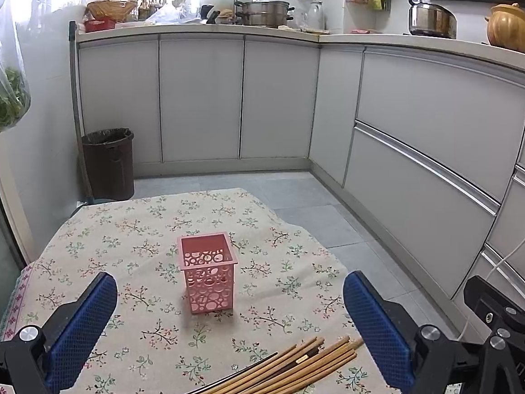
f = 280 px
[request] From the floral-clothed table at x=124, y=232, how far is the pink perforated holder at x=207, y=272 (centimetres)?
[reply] 28.8
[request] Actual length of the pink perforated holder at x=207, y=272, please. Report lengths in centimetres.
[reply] 12.3
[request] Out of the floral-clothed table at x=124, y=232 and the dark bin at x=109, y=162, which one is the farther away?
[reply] dark bin
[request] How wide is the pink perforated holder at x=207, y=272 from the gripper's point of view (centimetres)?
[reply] 6.9
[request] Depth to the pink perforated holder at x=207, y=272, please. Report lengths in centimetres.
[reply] 37.2
